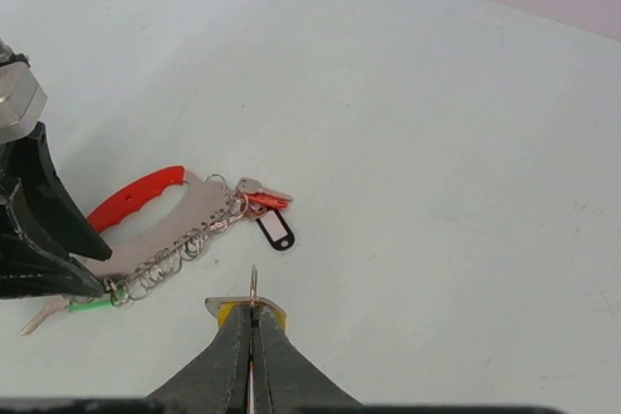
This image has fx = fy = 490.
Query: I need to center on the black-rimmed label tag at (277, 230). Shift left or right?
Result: right
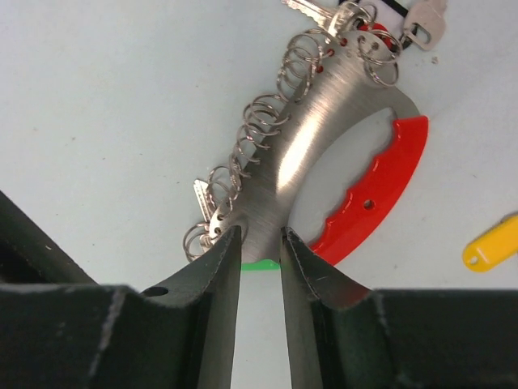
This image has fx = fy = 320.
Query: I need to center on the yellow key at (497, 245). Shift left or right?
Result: right
